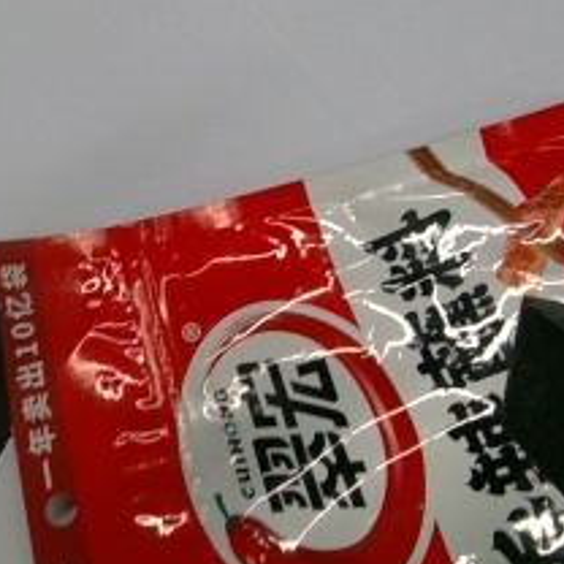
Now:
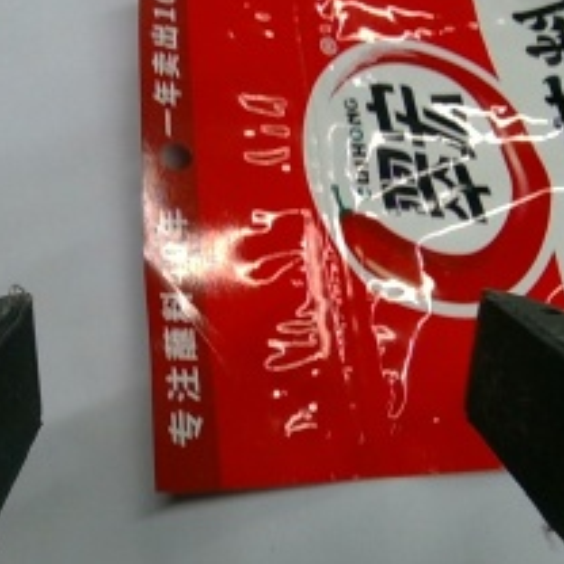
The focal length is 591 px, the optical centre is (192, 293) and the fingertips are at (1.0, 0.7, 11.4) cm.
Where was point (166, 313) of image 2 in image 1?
out of view
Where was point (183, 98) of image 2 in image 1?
[58, 441]
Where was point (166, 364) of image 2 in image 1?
out of view
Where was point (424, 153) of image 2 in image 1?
[298, 433]
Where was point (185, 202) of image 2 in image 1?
[77, 559]
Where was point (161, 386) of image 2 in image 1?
out of view
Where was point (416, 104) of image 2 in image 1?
[283, 380]
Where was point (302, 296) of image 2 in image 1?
out of view
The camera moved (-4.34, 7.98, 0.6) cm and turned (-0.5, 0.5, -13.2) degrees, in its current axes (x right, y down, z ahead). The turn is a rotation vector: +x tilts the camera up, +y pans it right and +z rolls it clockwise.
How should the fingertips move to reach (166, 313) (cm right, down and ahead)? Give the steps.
Match in image 1: out of view, so can't triangulate
Depth by eye ≈ 13.3 cm
Right of the camera = (x - centre x) · depth / focal length = (166 - 192) · 13.3 / 591 = -0.6 cm
Down from the camera = (y - centre y) · depth / focal length = (313 - 293) · 13.3 / 591 = 0.5 cm
From the fingertips = (right, down, depth) - fingertips = (-0.6, 0.5, 13.3) - (1.0, 0.7, 11.4) = (-1.6, -0.2, 1.9) cm
Between the fingers? no
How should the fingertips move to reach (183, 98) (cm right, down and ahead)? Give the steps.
Match in image 1: (58, 441)
Lens distortion: small
Corrected for the turn = (58, 441) rotated by (0.5, -0.5, 13.2) degrees = (23, 401)
Parallax in y = 401 - 98 = 303 px
Pixels from centre = 401 - 293 = 108 px
Depth = (focal length · move down - pixels from centre · move ahead) / parallax = (591 · 7.98 - 108 · 0.6) / 303 = (4716.18 - 64.8) / 303 = 4651.38 / 303 = 15.4 cm
Right of the camera = (x - centre x) · depth / focal length = (183 - 192) · 15.4 / 591 = -0.2 cm
Down from the camera = (y - centre y) · depth / focal length = (98 - 293) · 15.4 / 591 = -5.1 cm
From the fingertips = (right, down, depth) - fingertips = (-0.2, -5.1, 15.4) - (1.0, 0.7, 11.4) = (-1.2, -5.8, 4.0) cm
Between the fingers? no
